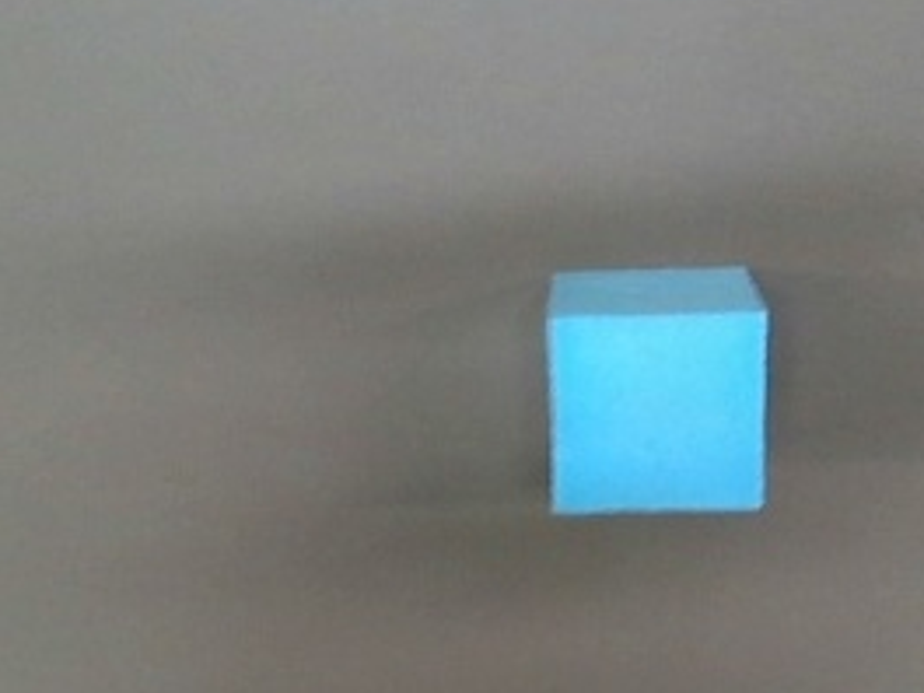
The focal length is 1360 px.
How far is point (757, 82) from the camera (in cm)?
41.9
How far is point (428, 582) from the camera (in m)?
0.475
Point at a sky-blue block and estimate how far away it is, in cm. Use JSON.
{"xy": [652, 348], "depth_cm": 39.1}
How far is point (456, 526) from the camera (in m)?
0.468
